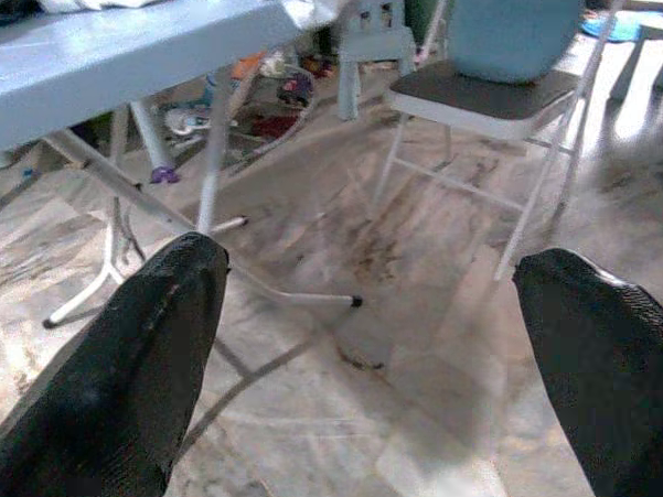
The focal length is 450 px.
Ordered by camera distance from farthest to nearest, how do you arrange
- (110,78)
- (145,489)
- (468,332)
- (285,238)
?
(285,238)
(468,332)
(110,78)
(145,489)

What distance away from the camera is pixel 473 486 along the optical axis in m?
0.778

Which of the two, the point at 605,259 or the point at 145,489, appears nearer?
the point at 145,489

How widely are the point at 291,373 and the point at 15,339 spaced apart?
676 millimetres

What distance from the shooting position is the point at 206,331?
89mm

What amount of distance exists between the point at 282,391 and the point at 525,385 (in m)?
0.486

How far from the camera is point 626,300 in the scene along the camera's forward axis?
0.074m

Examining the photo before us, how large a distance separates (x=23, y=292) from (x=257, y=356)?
2.273 ft

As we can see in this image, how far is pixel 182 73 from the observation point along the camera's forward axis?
1.363 feet

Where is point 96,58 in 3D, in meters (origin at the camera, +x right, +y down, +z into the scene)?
(-0.196, -0.158, 0.372)

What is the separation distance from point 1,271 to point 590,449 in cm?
153.2

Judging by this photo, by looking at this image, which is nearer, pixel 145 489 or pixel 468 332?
pixel 145 489

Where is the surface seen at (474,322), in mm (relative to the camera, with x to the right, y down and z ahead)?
(318, 164, 1002)

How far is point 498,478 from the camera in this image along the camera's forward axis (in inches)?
30.78

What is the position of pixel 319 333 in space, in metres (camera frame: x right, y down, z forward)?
(-0.028, 0.193, 1.024)

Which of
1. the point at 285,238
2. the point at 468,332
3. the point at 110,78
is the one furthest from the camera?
the point at 285,238

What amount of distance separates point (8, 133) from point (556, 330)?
0.400 metres

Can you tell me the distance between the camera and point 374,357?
0.966 meters

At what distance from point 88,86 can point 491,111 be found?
727 millimetres

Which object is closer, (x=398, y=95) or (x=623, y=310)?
(x=623, y=310)

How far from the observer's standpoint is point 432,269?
1136mm

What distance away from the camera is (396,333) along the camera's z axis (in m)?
1.003

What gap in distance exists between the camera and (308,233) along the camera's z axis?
1.288 m
